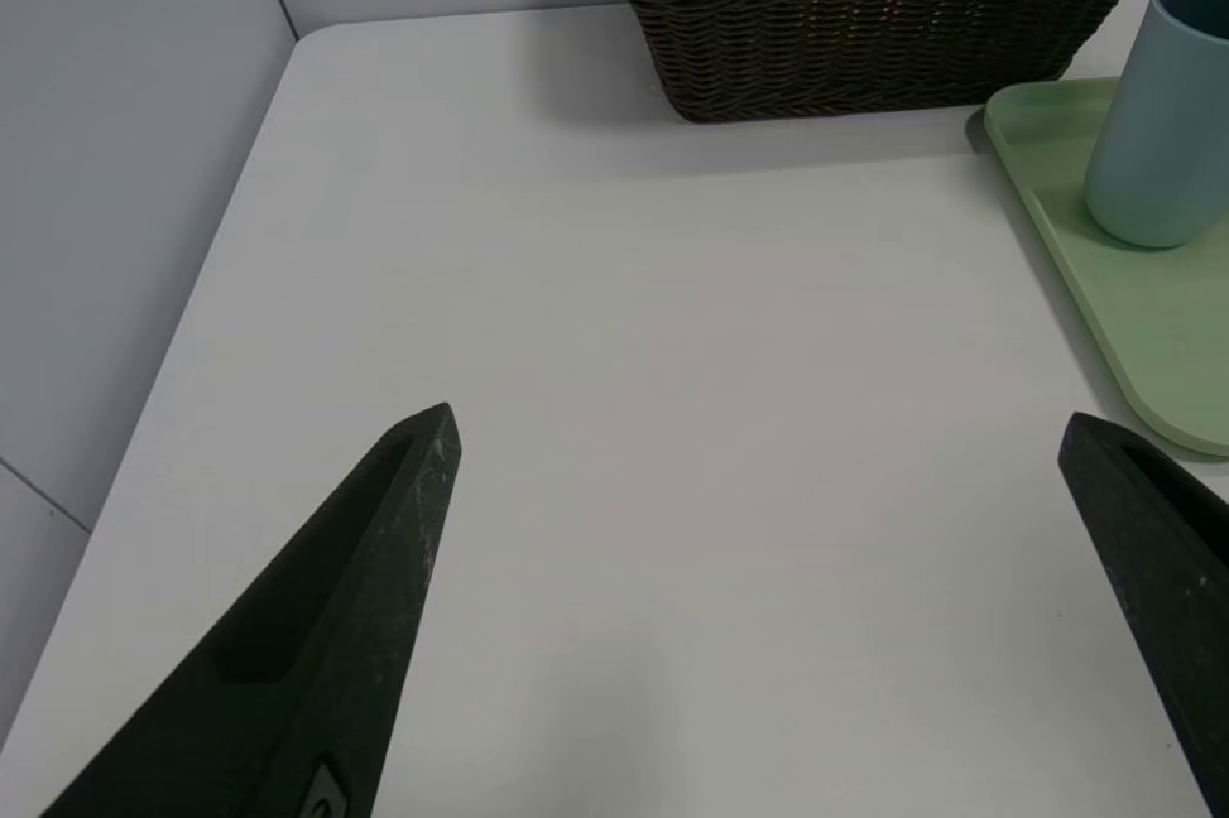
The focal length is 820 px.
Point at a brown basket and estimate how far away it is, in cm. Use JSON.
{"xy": [759, 57], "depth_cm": 43.8}
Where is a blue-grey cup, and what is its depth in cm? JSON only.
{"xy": [1225, 53], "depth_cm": 31.6}
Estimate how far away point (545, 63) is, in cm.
53.3
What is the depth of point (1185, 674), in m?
0.095
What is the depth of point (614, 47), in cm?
54.3
